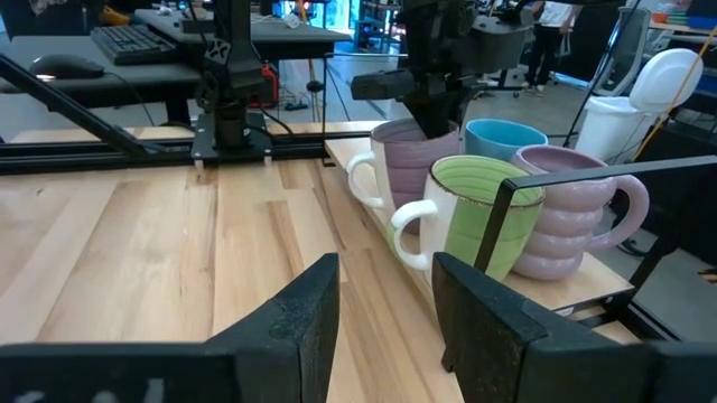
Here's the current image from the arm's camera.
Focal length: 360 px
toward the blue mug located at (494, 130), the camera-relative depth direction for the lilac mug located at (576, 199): farther
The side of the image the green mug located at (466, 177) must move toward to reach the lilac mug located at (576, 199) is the right.
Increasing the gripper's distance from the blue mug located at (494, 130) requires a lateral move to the left.
